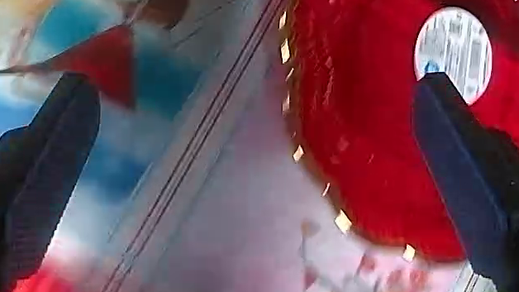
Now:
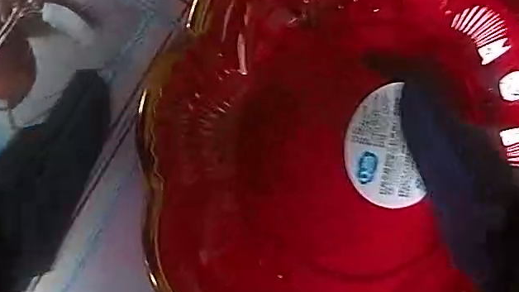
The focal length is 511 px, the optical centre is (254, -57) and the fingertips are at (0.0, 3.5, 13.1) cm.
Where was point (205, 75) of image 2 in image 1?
[318, 1]
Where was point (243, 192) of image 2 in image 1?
[345, 86]
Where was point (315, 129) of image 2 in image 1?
[392, 41]
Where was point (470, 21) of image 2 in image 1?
out of view
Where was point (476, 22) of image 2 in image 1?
out of view
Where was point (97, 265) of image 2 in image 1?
[235, 155]
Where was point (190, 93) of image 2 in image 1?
[309, 14]
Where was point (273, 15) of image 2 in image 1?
out of view
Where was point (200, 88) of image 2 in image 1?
[315, 10]
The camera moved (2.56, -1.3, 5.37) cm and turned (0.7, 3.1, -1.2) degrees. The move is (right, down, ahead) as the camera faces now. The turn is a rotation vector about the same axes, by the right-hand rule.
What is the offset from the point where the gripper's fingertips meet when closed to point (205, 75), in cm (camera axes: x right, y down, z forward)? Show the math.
Match in image 1: (318, 1)
Lens distortion: small
Without the rotation = (318, 1) rotated by (-0.7, -3.1, 1.2) degrees = (289, 8)
Shift in x = 289 - 205 = 84 px
Pixels from centre = 289 - 254 = 35 px
Depth = (focal length * move right - pixels from centre * move ahead) / shift = (511 * 2.56 - 35 * 5.37) / 84 = (1308.16 - 187.95) / 84 = 1120.21 / 84 = 13.3 cm
Right of the camera = (x - centre x) * depth / focal length = (205 - 254) * 13.3 / 511 = -1.3 cm
Down from the camera = (y - centre y) * depth / focal length = (75 - (-57)) * 13.3 / 511 = 3.4 cm
Offset = (right, down, depth) - fingertips = (-1.3, 3.4, 13.3) - (0.0, 3.5, 13.1) = (-1.3, -0.1, 0.2) cm
Between the fingers? yes
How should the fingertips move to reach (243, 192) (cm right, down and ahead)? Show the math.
Match in image 1: (345, 86)
Lens distortion: too large to triangulate
Depth ~ 13.5 cm
Right of the camera ~ -0.3 cm
Down from the camera ~ 7.2 cm
Offset = (right, down, depth) - fingertips = (-0.3, 7.2, 13.5) - (0.0, 3.5, 13.1) = (-0.3, 3.7, 0.4) cm
Between the fingers? no
